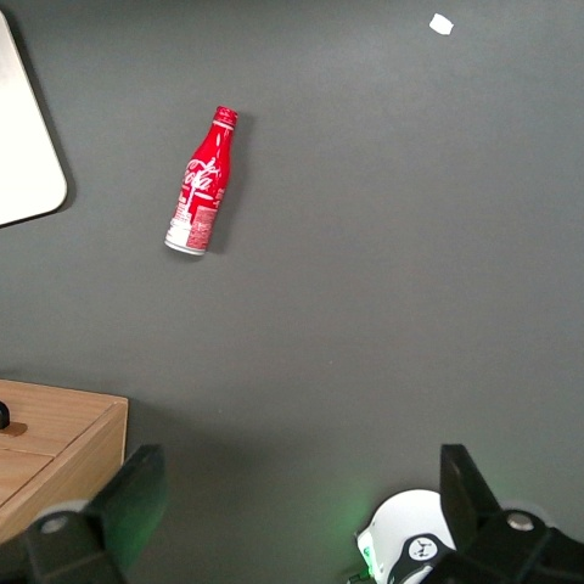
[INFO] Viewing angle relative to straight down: 11°
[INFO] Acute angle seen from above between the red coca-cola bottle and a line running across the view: 71°
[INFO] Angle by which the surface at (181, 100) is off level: 0°
